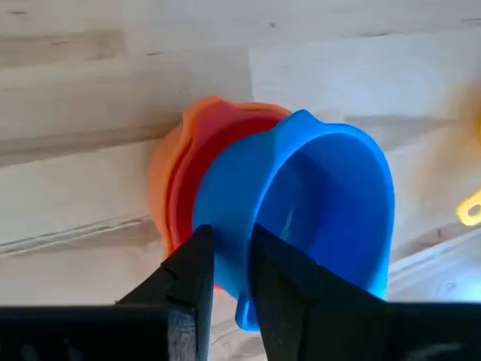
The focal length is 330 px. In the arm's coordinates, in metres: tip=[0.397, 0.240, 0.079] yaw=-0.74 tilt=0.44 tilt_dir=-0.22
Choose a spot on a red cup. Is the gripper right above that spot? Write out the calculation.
Red cup: at (187, 202)
Going straight down, the gripper lands at: (165, 194)
Gap right in the picture ≈ -0.009 m (as if seen from straight overhead; perspective puts the point's pixel right of the landing spot)
Gap up in the picture ≈ 0.008 m (as if seen from straight overhead; perspective puts the point's pixel below the landing spot)
Picture right, in the arm's axes = (cos(yaw), sin(yaw)) = (cos(-0.74), sin(-0.74)) = (0.738, -0.674)
Picture up, in the arm's axes = (-sin(yaw), cos(yaw)) = (0.674, 0.738)
Move = gap right × picture right + gap up × picture up = -0.009 × (0.738, -0.674) + 0.008 × (0.674, 0.738) = (-0.001, 0.012) m
New position = tip + move = (0.397, 0.240) + (-0.001, 0.012) = (0.396, 0.252) m
Distance to move = √((-0.001)² + 0.012²) = 0.012 m
Lined up (within 0.02 m)? 0.012 < 0.02, so yes
